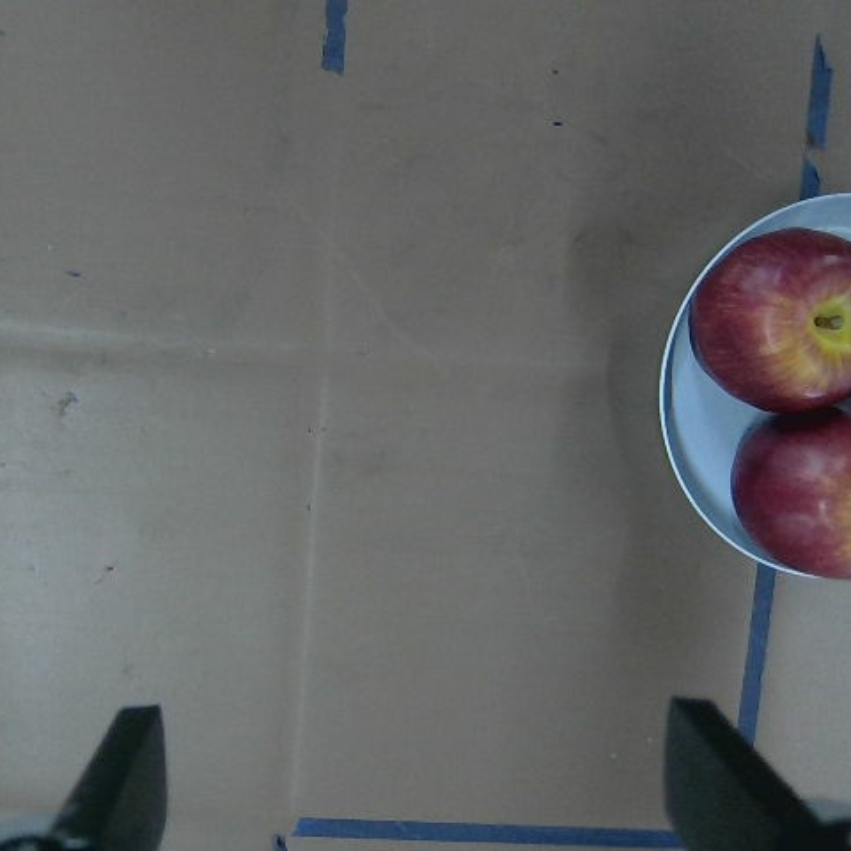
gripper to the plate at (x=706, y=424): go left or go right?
Right

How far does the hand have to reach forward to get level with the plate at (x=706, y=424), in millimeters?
249 mm

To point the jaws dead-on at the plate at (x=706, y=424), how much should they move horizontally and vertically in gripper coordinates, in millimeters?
Right 161 mm; up 34 mm

